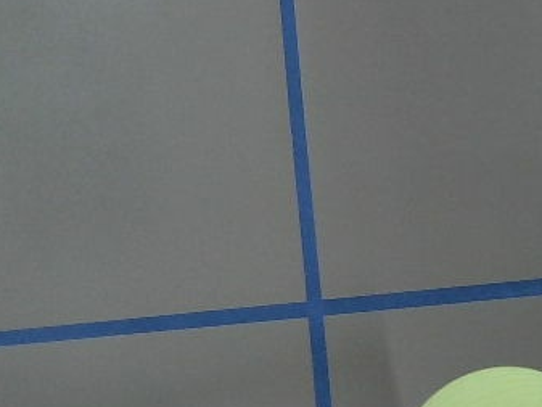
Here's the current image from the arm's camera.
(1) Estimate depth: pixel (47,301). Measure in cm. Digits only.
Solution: 52.7
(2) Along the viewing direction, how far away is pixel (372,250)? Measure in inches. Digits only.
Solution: 18.6
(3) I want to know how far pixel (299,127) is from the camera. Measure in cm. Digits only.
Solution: 49.4
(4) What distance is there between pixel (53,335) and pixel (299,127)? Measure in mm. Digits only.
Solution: 215
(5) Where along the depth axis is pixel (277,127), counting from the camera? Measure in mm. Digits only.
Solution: 498
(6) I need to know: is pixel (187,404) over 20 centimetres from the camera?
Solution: Yes
